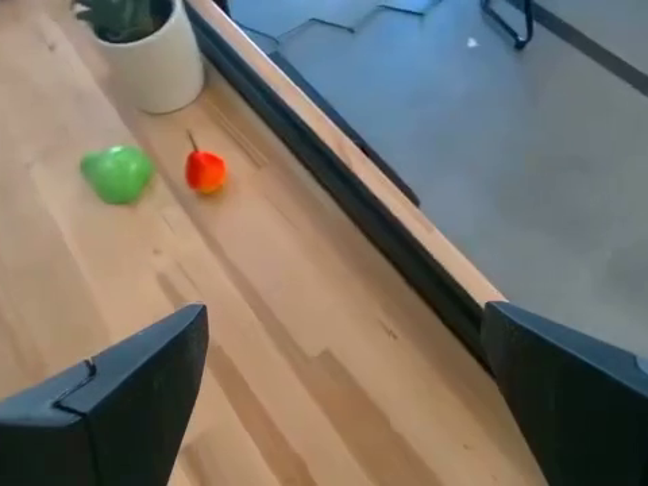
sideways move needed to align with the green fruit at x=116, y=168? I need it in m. left 0.163 metres
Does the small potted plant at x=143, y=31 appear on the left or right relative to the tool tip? left
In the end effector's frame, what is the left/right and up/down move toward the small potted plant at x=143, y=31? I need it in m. left 0.141 metres, up 0.091 metres
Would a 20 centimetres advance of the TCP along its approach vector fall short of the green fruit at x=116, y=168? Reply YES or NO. YES
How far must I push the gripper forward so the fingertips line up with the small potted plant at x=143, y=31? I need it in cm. 27.6 centimetres
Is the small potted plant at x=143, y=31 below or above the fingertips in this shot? above
